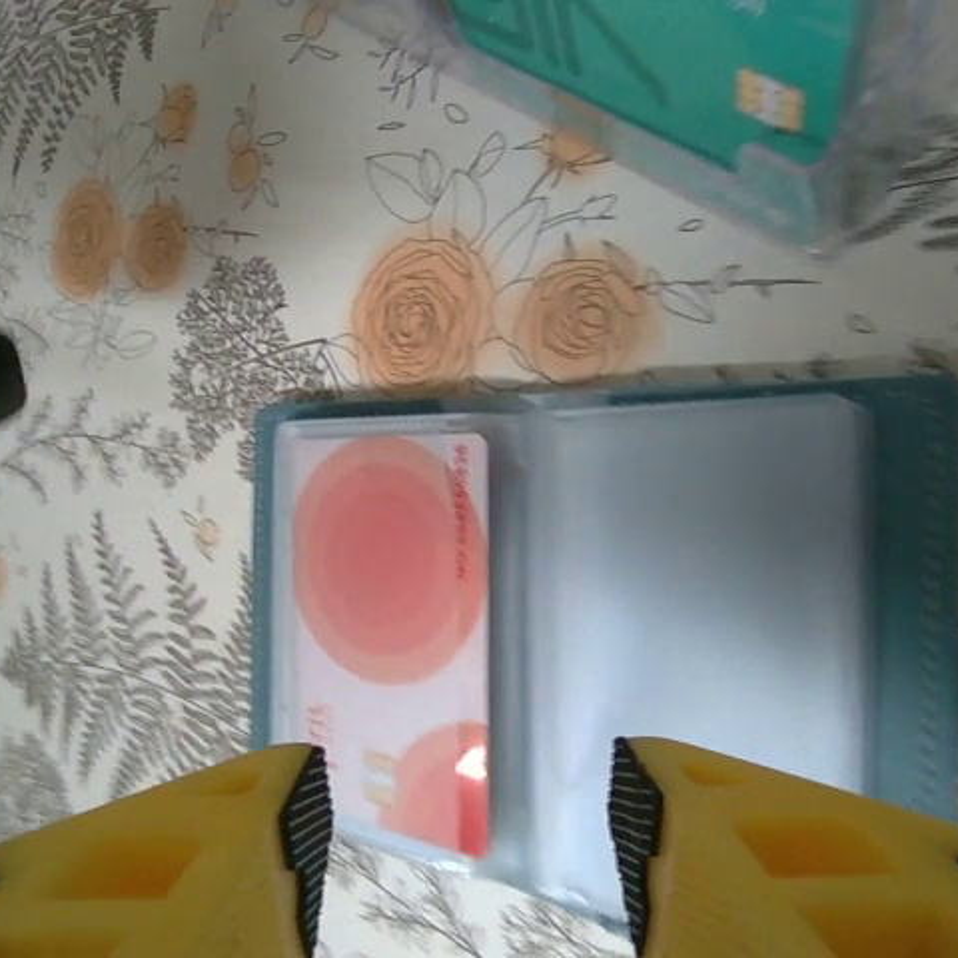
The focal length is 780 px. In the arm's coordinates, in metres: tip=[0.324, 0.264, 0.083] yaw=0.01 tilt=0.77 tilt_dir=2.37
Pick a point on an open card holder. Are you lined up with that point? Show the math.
Open card holder: at (707, 599)
Spot straight below the gripper: (644, 693)
Offset right in the picture ~ 0.012 m
Offset up in the picture ~ 0.017 m
Picture right, in the arm's axes = (cos(yaw), sin(yaw)) = (cos(0.01), sin(0.01)) = (1.000, 0.010)
Picture up, in the arm's axes = (-sin(yaw), cos(yaw)) = (-0.010, 1.000)
Move = offset right * picture right + offset up * picture up = 0.012 * (1.000, 0.010) + 0.017 * (-0.010, 1.000) = (0.012, 0.017) m
Target = tip + move = (0.324, 0.264) + (0.012, 0.017) = (0.336, 0.281) m
Distance to move = sqrt(0.012**2 + 0.017**2) = 0.021 m
Lined up (within 0.02 m)? 0.021 >= 0.02, so no
